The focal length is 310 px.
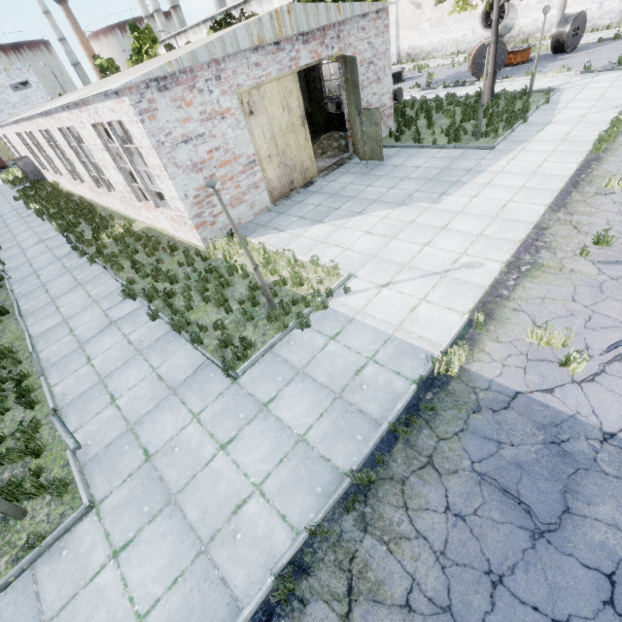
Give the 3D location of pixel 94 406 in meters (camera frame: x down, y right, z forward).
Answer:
(2.12, -4.79, 6.89)

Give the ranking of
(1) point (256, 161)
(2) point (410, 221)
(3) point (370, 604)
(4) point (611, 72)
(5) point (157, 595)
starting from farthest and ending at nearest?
(4) point (611, 72) > (1) point (256, 161) > (2) point (410, 221) > (5) point (157, 595) > (3) point (370, 604)

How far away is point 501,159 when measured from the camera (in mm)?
11359

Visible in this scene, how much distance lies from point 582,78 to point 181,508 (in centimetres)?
2501

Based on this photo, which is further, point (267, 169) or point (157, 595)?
point (267, 169)

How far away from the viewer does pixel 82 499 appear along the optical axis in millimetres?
5207

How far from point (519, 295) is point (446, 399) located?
307 centimetres

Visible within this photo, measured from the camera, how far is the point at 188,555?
4379mm

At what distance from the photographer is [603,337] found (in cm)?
532

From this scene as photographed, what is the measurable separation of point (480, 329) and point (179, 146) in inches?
391

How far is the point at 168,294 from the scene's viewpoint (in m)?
9.37

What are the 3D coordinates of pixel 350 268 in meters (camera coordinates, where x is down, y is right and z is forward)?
(-1.16, 1.08, 8.52)

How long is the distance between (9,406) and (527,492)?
1066 centimetres

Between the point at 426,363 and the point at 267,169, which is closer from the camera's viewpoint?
the point at 426,363

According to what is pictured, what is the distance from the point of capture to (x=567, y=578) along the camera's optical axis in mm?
3402

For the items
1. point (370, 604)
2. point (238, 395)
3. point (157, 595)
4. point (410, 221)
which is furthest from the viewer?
point (410, 221)

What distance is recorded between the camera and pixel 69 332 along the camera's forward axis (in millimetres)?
9352

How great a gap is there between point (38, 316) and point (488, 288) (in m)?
13.7

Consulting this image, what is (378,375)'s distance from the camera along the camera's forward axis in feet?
19.1

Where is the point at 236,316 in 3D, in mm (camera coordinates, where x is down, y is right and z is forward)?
(139, -1939, 8109)

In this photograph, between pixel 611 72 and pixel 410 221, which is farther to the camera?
pixel 611 72

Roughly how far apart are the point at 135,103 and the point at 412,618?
39.5 ft

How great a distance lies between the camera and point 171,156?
31.7 ft
